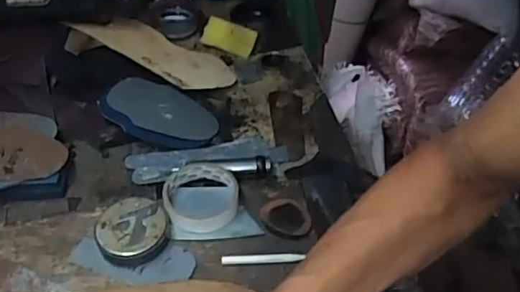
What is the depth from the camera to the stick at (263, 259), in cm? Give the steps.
Edges: (220, 260), (305, 257)
Actual size parallel to the image plane ≈ 8.9 cm
Apparent size = √((305 − 220)² + (260 − 257)²) = 85 px
Focal length ≈ 530 px
Distance from the camera = focal length × actual size / apparent size = 530 × 8.9 / 85 = 55.5 cm
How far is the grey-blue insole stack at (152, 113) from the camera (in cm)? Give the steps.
Edges: (103, 95), (217, 133)
Actual size parallel to the image plane ≈ 16.6 cm
Apparent size = √((217 − 103)² + (133 − 95)²) = 120 px
Distance from the camera = focal length × actual size / apparent size = 530 × 16.6 / 120 = 73.3 cm
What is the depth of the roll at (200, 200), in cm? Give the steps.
Edges: (162, 198), (238, 198)
Actual size parallel to the image plane ≈ 8.8 cm
Apparent size = 238 − 162 = 76 px
Distance from the camera = focal length × actual size / apparent size = 530 × 8.8 / 76 = 61.4 cm
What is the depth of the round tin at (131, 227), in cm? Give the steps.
Edges: (93, 231), (169, 231)
Actual size parallel to the image plane ≈ 8.2 cm
Apparent size = 169 − 93 = 76 px
Distance from the camera = focal length × actual size / apparent size = 530 × 8.2 / 76 = 57.2 cm
